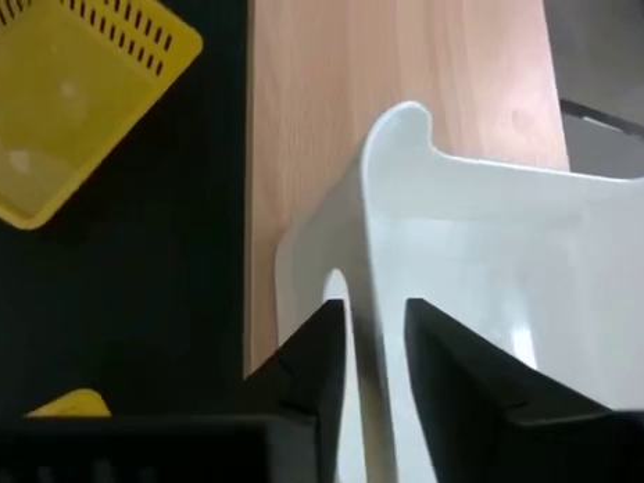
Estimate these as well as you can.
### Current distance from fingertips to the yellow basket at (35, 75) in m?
0.293 metres.

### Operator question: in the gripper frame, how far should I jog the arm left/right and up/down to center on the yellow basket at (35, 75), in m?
Left: 0.202 metres, up: 0.059 metres.

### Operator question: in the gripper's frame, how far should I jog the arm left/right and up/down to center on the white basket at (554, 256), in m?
Right: 0.100 metres, down: 0.031 metres.

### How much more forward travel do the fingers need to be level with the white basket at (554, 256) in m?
0.124 metres.

